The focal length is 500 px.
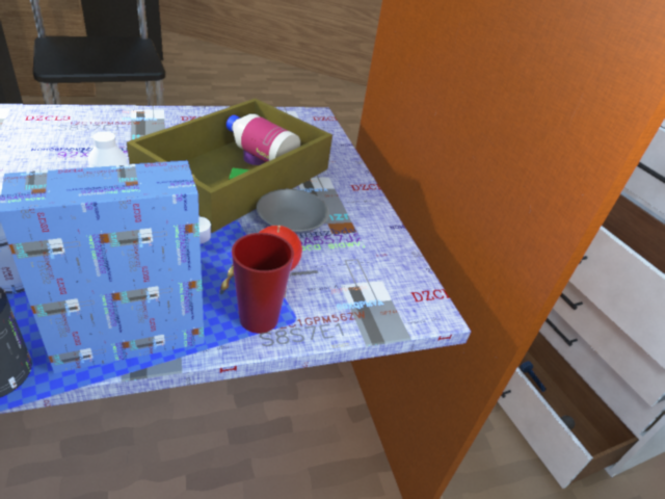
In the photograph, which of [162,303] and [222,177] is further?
[222,177]

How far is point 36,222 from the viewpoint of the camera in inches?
16.92

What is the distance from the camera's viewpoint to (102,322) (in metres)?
0.527

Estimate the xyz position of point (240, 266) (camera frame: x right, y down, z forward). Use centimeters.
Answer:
(-10.3, 1.9, 55.5)

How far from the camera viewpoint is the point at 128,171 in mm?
482

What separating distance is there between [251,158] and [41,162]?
0.364m

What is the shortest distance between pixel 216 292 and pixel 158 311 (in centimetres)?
13.5

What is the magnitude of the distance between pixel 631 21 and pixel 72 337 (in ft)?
2.221

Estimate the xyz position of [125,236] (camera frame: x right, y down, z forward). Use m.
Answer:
(-0.197, -0.012, 0.471)

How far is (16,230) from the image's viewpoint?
427 millimetres

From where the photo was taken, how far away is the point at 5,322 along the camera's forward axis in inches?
19.00

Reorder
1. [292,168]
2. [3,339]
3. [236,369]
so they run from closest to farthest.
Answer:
[3,339]
[236,369]
[292,168]

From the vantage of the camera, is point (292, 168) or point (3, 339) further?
point (292, 168)

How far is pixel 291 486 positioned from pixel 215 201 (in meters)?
0.782

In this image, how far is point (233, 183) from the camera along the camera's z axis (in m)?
0.758

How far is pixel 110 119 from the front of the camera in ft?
3.337

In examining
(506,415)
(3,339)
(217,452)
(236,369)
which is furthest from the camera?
(506,415)

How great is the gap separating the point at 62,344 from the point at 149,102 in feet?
6.507

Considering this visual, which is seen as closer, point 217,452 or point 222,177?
point 222,177

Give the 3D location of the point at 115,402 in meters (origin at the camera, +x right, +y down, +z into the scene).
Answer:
(-0.565, 0.400, 1.292)

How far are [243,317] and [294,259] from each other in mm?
117

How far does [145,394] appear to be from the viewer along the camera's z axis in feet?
4.339

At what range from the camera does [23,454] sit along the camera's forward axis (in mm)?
1160
